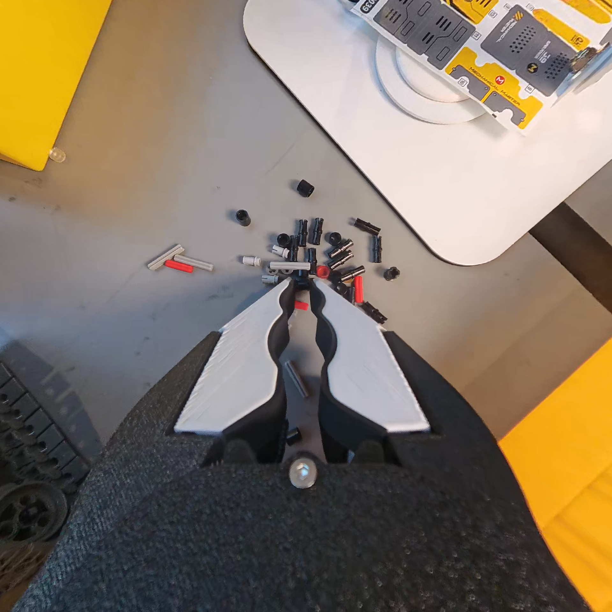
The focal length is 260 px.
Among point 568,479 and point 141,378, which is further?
point 141,378

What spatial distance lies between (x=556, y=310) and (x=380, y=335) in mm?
139

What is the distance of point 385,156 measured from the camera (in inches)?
6.23

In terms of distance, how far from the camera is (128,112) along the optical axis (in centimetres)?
16.4

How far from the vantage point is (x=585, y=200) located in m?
0.160

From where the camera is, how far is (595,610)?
0.072 meters

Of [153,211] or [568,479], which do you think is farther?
[153,211]

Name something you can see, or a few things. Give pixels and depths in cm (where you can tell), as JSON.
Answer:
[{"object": "grey table", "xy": [149, 215], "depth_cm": 16.1}, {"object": "small black pin", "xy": [300, 285]}, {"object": "black wheel", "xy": [30, 516], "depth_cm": 12.5}, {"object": "sticker sheet", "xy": [480, 49], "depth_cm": 15.3}]

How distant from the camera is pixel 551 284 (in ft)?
0.514

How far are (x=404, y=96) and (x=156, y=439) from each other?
0.209m

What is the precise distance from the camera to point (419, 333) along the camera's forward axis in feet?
0.510

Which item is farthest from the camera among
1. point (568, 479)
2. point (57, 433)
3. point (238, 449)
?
point (57, 433)

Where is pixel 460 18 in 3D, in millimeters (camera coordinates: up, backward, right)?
(173, -154, 93)

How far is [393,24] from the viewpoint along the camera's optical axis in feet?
0.506

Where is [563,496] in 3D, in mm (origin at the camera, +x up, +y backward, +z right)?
(-74, -100, 100)

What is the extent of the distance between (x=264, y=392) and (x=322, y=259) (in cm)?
10.3

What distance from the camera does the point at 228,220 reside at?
160 mm

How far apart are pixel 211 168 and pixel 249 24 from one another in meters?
0.095
